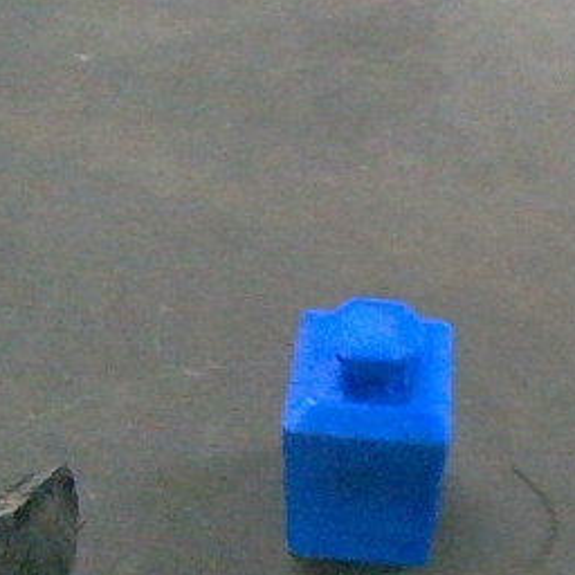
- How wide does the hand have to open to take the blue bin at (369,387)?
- 4.6 cm
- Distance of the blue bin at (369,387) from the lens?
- 25.1 cm
